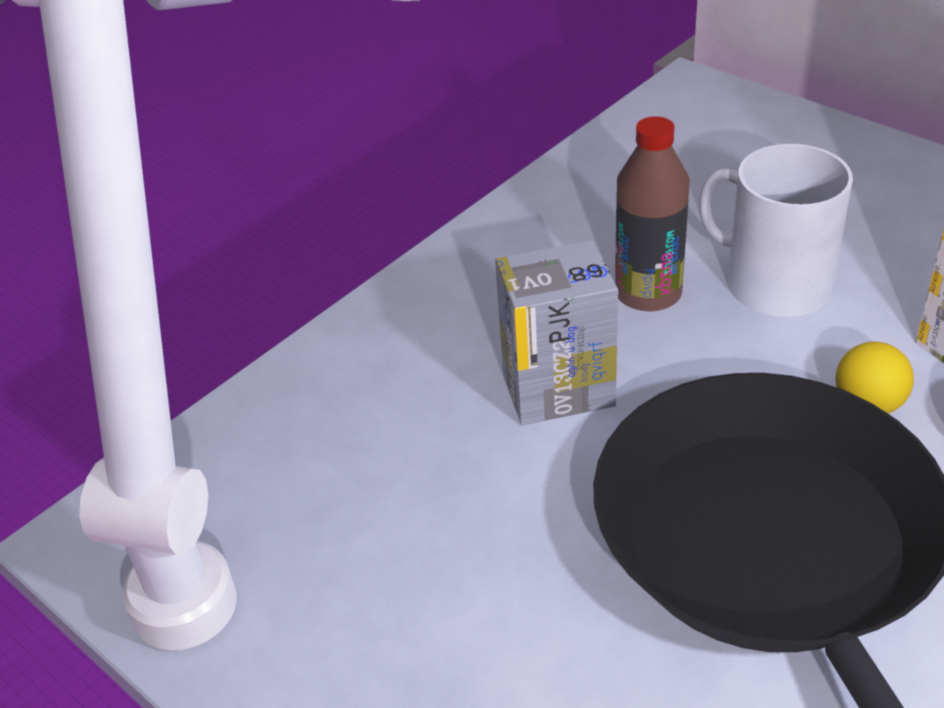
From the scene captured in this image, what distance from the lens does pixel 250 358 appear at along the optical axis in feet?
7.46

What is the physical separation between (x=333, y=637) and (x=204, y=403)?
0.866 feet

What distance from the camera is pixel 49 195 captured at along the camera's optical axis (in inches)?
107.79

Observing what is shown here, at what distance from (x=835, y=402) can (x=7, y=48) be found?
3018 millimetres

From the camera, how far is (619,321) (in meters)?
1.01

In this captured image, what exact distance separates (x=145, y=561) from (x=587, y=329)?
35.2 centimetres

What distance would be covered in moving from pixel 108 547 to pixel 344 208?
1813 millimetres

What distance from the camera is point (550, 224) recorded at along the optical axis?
1.12 m

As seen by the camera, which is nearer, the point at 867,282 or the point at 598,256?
the point at 598,256

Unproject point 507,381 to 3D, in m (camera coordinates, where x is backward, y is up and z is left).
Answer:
(-0.956, -0.022, -0.029)

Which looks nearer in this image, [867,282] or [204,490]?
[204,490]

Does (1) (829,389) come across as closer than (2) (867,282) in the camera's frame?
Yes

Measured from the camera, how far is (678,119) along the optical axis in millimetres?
1242

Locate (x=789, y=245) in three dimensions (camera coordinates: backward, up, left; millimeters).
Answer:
(-954, 87, -256)

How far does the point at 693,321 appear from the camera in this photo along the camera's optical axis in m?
1.01

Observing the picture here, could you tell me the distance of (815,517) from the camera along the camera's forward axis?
839 mm

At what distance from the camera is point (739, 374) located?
2.928ft

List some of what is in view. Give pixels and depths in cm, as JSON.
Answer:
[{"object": "mug", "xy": [780, 235], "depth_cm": 95.0}, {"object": "bottle", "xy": [651, 219], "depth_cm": 95.5}]
